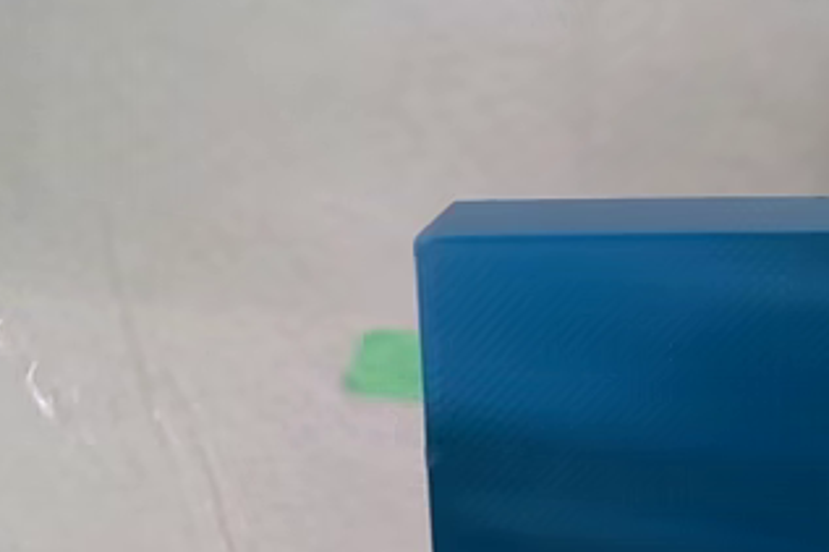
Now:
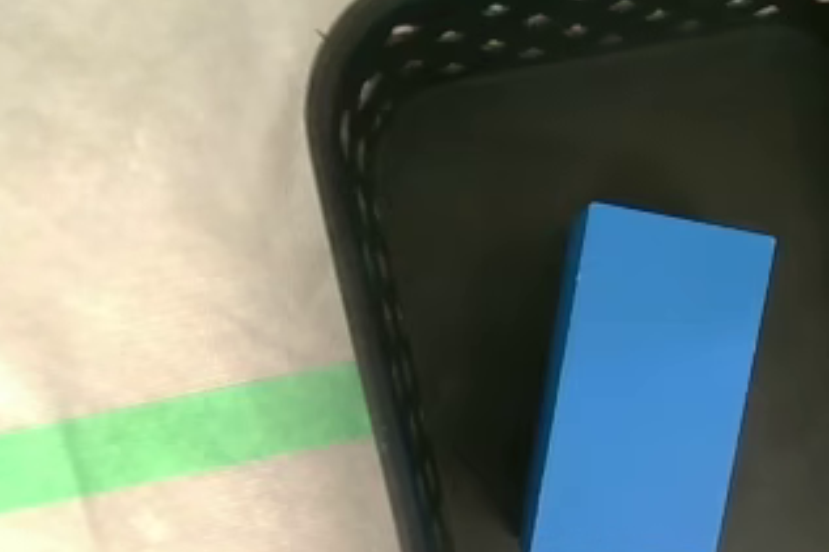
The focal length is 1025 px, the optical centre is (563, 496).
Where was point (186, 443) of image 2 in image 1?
hidden
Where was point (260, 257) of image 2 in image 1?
out of view
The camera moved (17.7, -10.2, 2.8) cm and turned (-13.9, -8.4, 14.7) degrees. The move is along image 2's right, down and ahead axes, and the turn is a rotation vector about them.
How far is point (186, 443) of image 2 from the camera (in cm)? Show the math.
Same point in image 1: hidden, so can't triangulate
Estimated depth ≈ 25.0 cm
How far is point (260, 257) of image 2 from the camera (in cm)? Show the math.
Same point in image 1: out of view, so can't triangulate
Estimated depth ≈ 24.5 cm
